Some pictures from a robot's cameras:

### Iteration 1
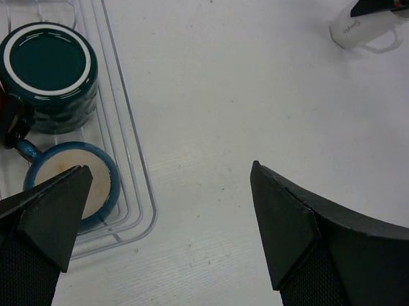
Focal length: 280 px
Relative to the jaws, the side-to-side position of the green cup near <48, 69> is 10.5 centimeters left.

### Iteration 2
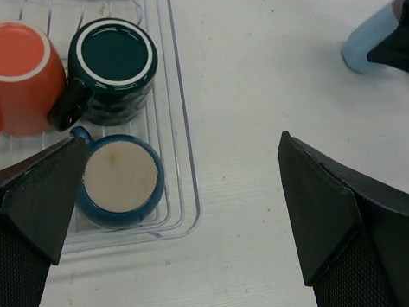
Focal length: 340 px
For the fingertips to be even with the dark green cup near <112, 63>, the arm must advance 14.9 centimeters.
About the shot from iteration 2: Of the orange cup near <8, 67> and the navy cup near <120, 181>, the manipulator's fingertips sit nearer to the navy cup.

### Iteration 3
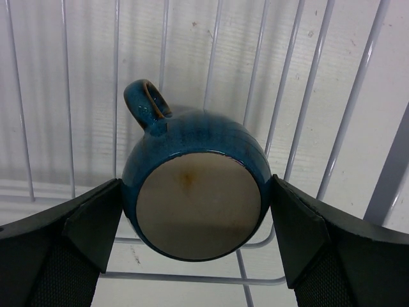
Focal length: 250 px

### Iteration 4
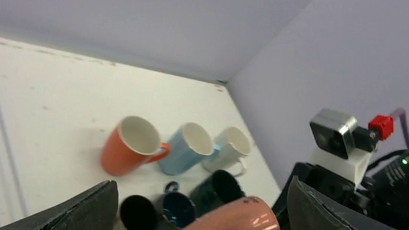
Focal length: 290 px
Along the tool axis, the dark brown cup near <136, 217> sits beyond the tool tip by 15.1 centimeters.
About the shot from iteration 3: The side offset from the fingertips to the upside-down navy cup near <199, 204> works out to 0.4 centimeters right.
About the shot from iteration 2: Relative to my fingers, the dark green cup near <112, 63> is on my left.
